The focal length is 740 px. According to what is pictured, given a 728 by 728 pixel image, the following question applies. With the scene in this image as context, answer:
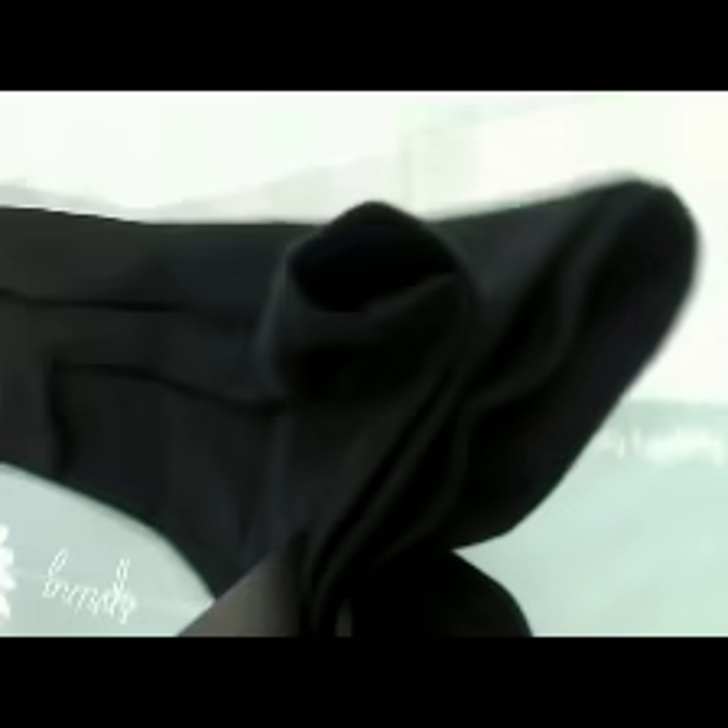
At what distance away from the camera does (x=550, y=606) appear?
0.327 meters

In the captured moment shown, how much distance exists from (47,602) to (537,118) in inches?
17.53

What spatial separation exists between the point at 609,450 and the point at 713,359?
0.170 ft

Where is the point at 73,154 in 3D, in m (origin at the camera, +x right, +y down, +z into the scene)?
(-0.152, -0.157, 0.467)

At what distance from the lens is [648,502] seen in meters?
0.297

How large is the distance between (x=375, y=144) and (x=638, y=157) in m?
0.116

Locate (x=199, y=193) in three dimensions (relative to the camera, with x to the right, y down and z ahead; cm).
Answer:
(-6.4, -11.7, 41.2)

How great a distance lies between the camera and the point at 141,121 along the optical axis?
1.410ft

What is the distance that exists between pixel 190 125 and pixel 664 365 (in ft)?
0.898

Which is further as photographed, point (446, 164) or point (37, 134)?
point (37, 134)

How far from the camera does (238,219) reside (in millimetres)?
397

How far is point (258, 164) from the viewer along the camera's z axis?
1.265 ft

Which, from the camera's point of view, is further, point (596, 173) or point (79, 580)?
point (79, 580)

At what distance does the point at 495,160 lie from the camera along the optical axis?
313 millimetres

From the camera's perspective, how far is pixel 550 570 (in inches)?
12.74

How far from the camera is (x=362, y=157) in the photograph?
1.148 ft

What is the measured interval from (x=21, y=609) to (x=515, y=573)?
38.3 cm

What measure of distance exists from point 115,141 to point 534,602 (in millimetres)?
346

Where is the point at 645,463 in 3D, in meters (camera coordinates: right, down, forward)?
(0.130, 0.023, 0.295)

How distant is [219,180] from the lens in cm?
40.3

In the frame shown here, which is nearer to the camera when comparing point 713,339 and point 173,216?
point 713,339
